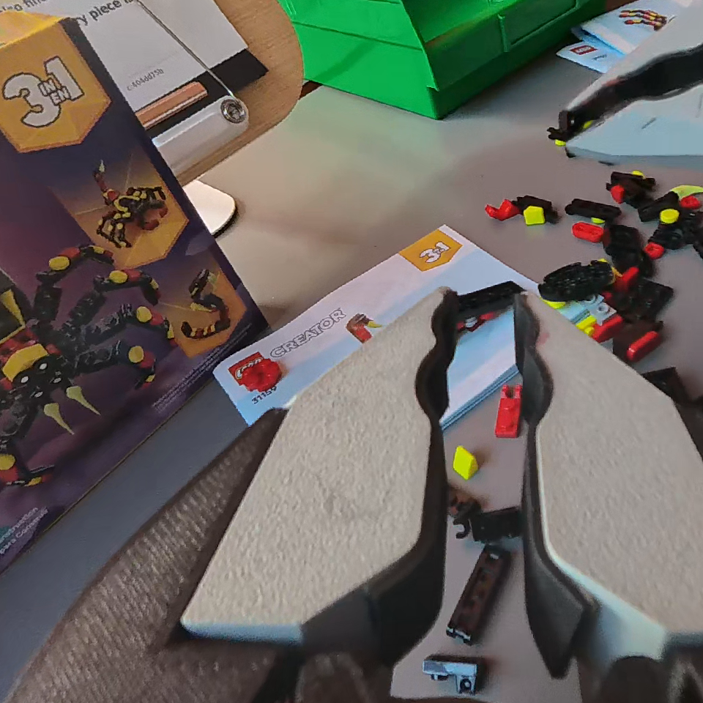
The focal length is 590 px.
Measured from the camera, pixel (315, 324) is 28.8 centimetres away.
In terms of distance to the camera, between pixel (106, 363) and pixel (266, 271) the larger belongs to pixel (266, 271).
Measured from the camera, pixel (603, 403) is 8.9 centimetres away.
Of pixel (211, 429) and pixel (411, 534), the one in front from the camera's view is pixel (411, 534).
The depth at pixel (425, 614) is 7.6 centimetres.
